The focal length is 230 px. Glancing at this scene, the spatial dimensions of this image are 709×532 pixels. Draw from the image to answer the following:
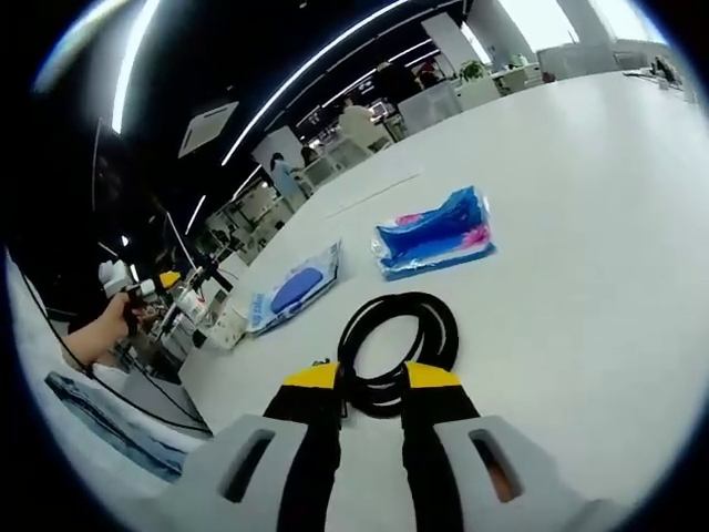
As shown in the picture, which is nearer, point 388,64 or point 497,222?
point 497,222

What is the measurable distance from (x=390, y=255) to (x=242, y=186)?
5997 millimetres

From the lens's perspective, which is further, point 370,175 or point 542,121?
point 370,175

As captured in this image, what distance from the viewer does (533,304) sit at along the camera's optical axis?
132 millimetres

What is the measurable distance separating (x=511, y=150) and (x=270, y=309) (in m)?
0.501

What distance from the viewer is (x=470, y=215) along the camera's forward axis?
225 millimetres

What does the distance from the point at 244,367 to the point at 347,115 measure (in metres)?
3.129

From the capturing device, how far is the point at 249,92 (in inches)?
109.09

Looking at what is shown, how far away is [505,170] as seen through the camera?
0.282 m

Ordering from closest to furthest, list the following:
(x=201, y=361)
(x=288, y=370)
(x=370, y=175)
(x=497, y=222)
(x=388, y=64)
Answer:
(x=497, y=222) < (x=288, y=370) < (x=201, y=361) < (x=370, y=175) < (x=388, y=64)

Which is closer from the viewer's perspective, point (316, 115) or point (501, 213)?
point (501, 213)

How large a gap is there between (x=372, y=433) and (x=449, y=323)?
99mm

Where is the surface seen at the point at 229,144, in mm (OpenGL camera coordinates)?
(-2935, 2454, -3972)

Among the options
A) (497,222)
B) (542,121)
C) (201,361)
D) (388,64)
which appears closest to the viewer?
(497,222)

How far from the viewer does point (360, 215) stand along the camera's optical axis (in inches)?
19.27

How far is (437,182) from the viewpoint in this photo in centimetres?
38.9

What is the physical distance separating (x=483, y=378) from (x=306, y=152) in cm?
353.0

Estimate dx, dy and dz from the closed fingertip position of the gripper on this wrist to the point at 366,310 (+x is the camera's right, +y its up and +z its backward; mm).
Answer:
(-11, 0, -115)

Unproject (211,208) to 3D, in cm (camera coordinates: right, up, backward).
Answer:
(-382.2, 122.5, -475.0)

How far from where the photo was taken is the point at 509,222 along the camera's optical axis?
20.7cm

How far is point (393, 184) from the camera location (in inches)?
20.49

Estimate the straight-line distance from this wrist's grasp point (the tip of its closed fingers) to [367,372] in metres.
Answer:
0.066

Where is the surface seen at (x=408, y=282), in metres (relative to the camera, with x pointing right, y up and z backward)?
(0.044, -0.024, -0.240)

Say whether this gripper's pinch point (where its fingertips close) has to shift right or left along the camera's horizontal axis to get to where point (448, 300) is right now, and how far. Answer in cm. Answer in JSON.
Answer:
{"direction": "right", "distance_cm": 5.8}

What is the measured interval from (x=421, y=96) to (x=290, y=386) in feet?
5.741

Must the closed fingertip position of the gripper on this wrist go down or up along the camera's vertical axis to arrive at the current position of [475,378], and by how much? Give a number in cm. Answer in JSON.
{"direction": "down", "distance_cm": 2.1}

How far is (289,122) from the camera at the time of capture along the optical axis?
5239 mm
